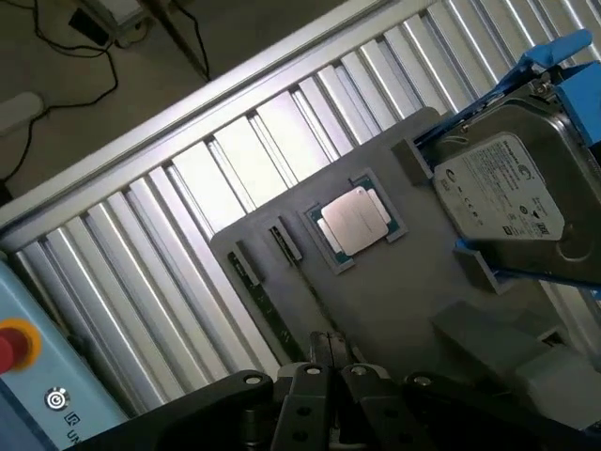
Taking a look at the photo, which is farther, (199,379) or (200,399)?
(199,379)

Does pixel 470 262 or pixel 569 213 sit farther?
pixel 470 262

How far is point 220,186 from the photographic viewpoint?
0.978 ft

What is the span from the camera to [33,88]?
116.9cm

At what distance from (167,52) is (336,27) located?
104.1 centimetres

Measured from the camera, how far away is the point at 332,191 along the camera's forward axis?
29.0 cm

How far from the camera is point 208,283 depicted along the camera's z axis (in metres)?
0.302

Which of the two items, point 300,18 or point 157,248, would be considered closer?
point 157,248

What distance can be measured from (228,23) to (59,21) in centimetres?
55.9

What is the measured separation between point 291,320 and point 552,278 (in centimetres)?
17.7

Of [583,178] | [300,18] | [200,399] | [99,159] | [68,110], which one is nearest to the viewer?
[200,399]

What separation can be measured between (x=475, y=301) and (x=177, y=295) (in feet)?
0.782

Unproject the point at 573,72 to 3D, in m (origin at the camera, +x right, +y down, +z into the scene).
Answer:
(0.104, -0.060, 0.139)

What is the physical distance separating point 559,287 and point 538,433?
0.271 meters

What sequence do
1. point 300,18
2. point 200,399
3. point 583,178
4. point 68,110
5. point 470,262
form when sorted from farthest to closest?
point 68,110
point 300,18
point 470,262
point 583,178
point 200,399

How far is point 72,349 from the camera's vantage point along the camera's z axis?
26.9cm

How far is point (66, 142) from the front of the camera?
3.811 ft

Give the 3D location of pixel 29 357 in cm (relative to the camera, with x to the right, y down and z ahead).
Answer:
(-19.2, 9.1, 25.9)

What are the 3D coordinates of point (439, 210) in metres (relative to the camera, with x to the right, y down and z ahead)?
(0.110, -0.015, 0.289)

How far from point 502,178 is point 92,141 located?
1.255 m

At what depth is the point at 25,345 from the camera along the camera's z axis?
25.3 cm

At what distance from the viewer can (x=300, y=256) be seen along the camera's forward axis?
0.267 m

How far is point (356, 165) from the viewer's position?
29.0 cm
